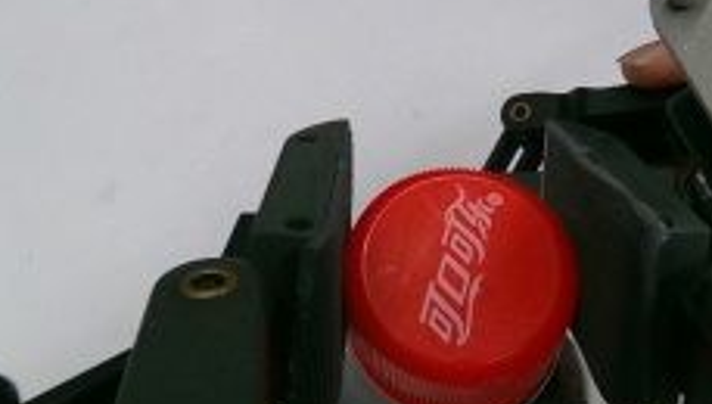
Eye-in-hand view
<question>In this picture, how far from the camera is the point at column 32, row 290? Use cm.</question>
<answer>27cm</answer>
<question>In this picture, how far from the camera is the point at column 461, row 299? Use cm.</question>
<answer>9cm</answer>
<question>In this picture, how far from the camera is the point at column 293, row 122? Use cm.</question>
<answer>33cm</answer>
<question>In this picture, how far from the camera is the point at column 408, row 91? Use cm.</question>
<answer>35cm</answer>
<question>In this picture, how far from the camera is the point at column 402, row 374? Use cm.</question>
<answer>8cm</answer>
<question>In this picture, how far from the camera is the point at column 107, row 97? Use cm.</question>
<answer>32cm</answer>
